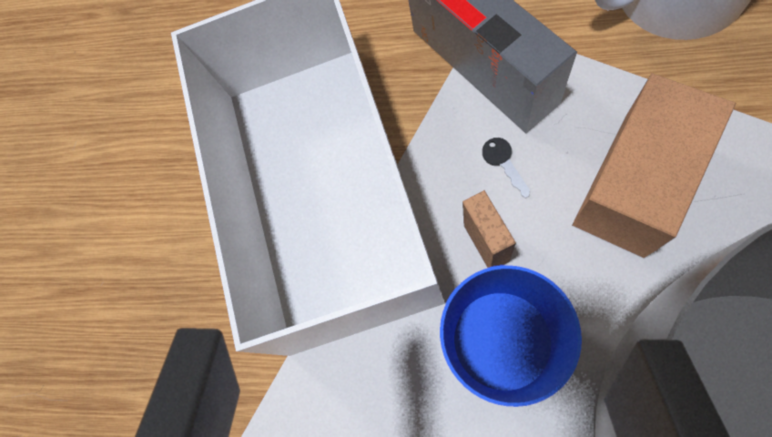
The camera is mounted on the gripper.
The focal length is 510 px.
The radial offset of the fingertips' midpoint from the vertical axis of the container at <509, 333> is 1.3 inches.
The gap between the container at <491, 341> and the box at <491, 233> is 0.4 inches.
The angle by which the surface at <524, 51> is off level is 0°.
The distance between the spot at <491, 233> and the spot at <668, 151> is 3.9 inches.
